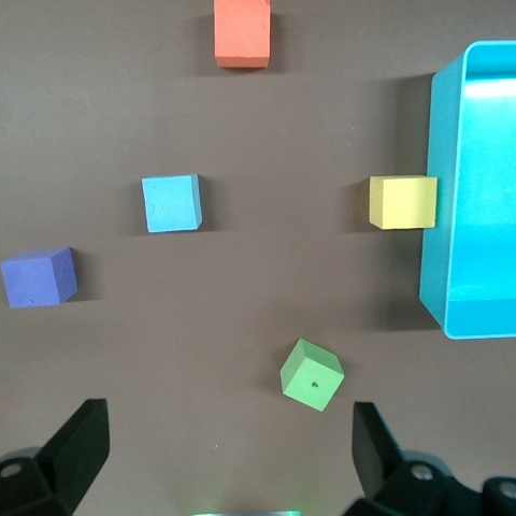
The width across the green cube works out to 8.2 centimeters.
Seen from the camera, the green cube lies at a depth of 53.8 centimeters.
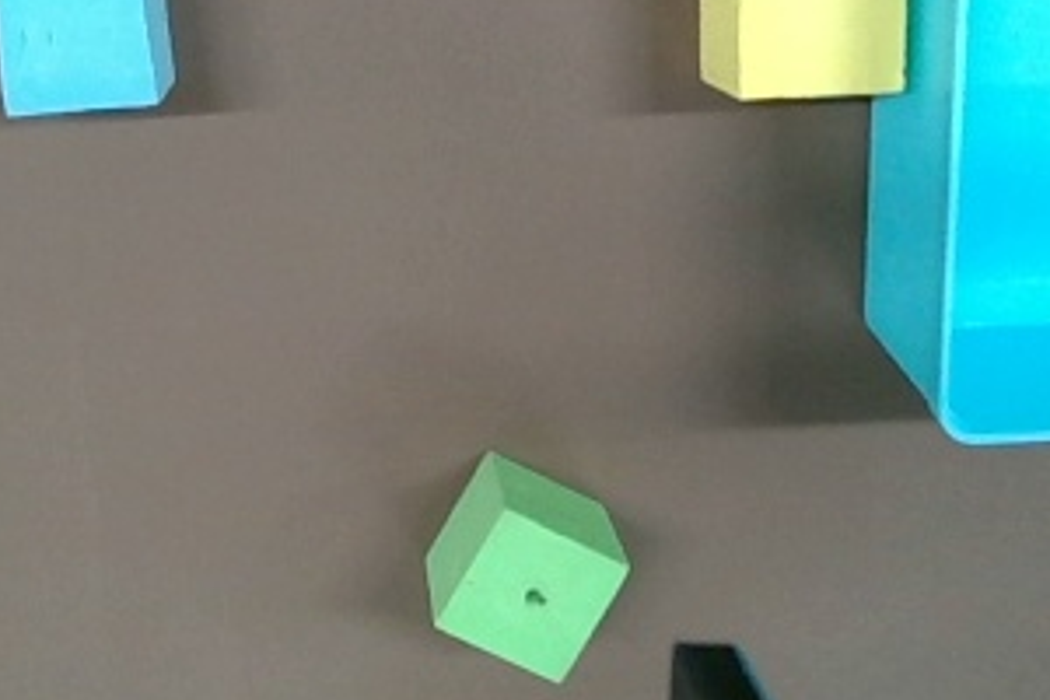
The width across the green block works out to 7.9 centimeters.
Seen from the camera, the green block lies at a depth of 55.1 centimeters.
